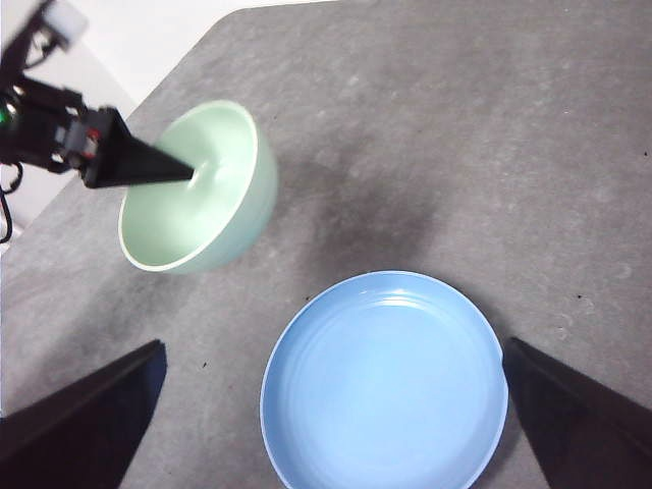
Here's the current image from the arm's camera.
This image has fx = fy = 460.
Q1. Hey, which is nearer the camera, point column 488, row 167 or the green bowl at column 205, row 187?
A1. the green bowl at column 205, row 187

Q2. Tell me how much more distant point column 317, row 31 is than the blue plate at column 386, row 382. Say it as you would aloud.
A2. sixteen inches

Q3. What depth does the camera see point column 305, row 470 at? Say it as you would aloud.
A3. fourteen inches

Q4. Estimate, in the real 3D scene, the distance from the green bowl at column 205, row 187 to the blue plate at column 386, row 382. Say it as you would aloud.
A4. nine inches

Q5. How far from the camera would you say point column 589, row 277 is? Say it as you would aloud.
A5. fifteen inches

